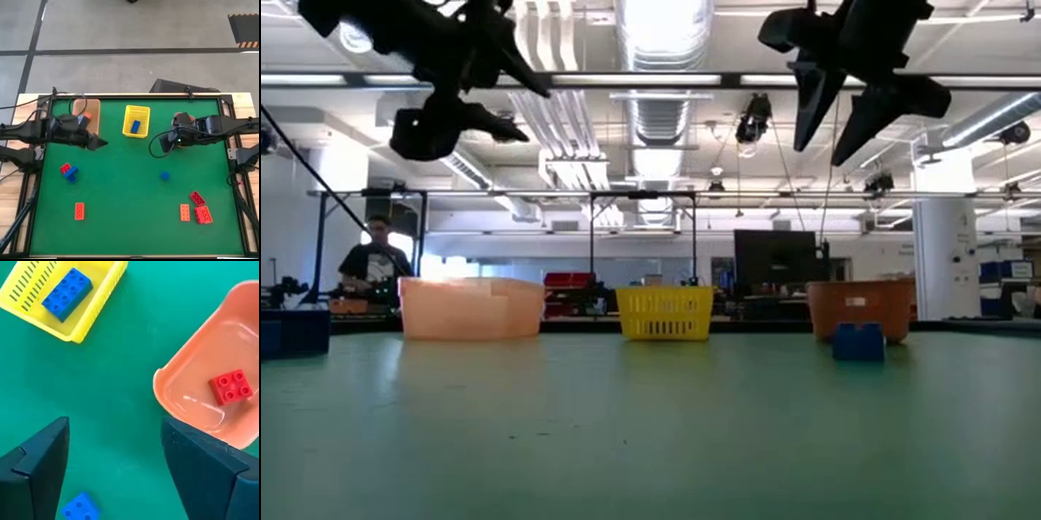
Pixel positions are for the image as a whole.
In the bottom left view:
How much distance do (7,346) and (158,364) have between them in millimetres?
209

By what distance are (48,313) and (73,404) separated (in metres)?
0.130

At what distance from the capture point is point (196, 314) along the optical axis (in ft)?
1.003

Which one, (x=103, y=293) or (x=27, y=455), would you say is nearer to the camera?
(x=27, y=455)

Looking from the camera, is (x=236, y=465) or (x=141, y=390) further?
(x=141, y=390)

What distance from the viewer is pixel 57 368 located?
0.994 ft

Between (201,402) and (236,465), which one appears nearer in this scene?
(236,465)

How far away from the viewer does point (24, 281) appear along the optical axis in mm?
279

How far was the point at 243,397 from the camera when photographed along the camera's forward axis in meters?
0.269

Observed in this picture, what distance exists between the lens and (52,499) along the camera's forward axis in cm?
7.7

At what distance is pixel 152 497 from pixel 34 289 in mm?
300

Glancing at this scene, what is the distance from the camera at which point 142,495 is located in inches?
10.82

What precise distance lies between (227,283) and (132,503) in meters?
0.292

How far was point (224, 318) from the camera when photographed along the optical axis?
0.288 meters

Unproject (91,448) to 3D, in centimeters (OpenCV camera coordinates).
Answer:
(-4.7, 7.1, 28.5)

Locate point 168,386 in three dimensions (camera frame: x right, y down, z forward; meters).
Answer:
(0.044, -0.005, 0.286)

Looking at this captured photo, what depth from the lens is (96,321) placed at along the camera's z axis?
12.21 inches
